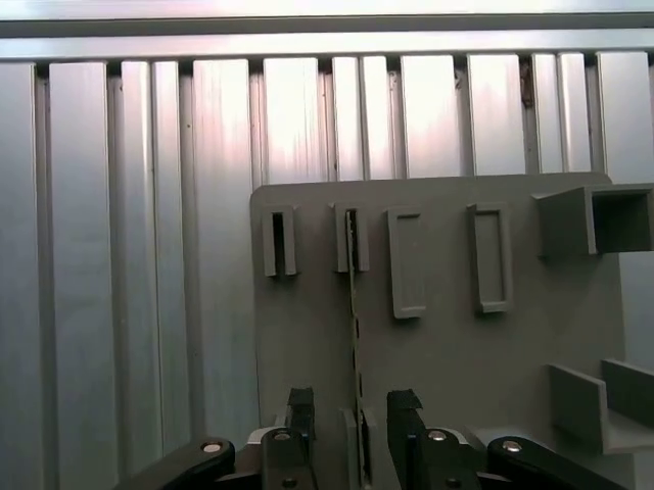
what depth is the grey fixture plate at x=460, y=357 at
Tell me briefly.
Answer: About 22.2 cm.
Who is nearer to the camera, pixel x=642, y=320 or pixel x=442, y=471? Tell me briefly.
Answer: pixel x=442, y=471
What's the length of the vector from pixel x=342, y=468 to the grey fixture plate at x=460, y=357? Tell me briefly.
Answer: roughly 8.7 cm
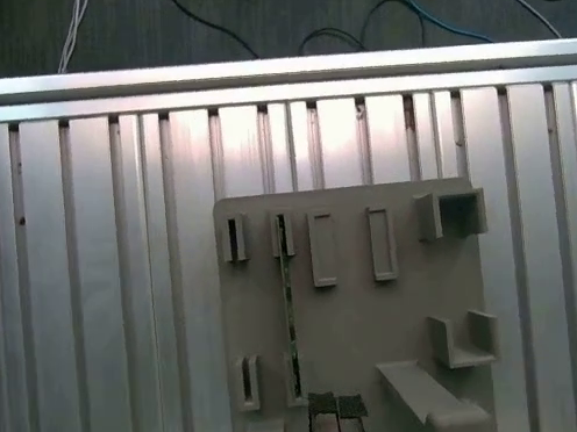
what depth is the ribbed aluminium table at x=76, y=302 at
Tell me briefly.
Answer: About 36.7 cm.
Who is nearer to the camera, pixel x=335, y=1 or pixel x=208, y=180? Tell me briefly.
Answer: pixel x=208, y=180
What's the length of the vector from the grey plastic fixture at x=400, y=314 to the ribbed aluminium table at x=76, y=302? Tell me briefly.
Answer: roughly 25.7 cm
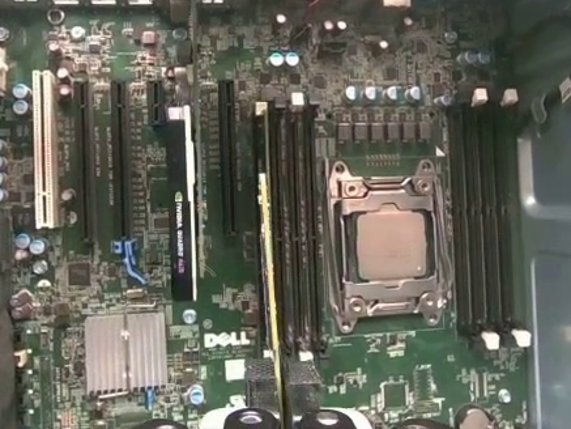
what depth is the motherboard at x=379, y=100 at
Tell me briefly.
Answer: About 32.1 cm.
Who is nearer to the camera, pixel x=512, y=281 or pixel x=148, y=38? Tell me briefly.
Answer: pixel x=148, y=38
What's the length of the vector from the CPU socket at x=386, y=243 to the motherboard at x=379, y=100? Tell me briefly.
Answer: roughly 8.8 cm
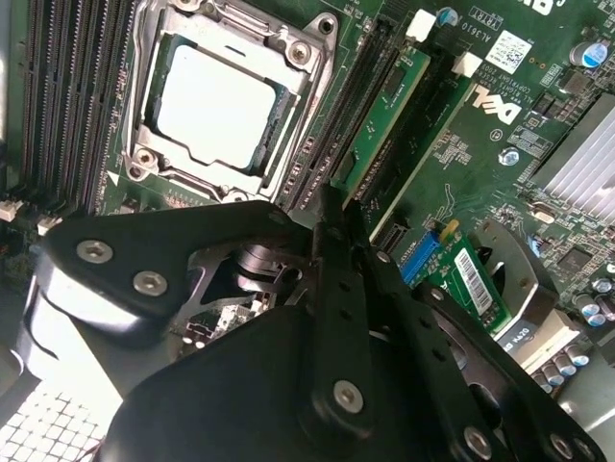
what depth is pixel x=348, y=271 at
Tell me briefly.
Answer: About 10.3 cm.
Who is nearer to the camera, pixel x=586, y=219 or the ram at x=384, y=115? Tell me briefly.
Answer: the ram at x=384, y=115
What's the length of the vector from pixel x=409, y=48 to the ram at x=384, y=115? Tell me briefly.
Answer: roughly 2.6 cm
